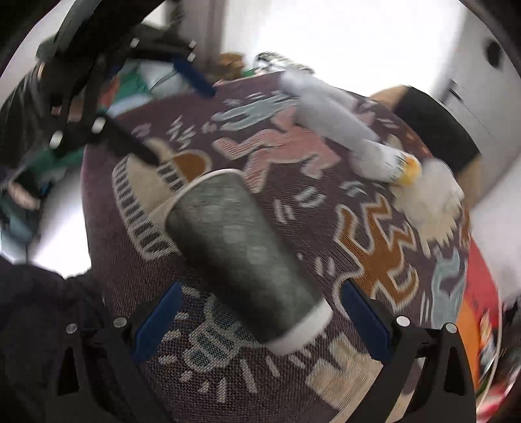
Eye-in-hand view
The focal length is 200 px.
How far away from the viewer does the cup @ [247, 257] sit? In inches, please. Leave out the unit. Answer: 4.9
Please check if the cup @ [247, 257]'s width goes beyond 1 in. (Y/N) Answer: Y
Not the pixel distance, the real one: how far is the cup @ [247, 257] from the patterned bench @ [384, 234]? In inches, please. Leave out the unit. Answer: 8.5
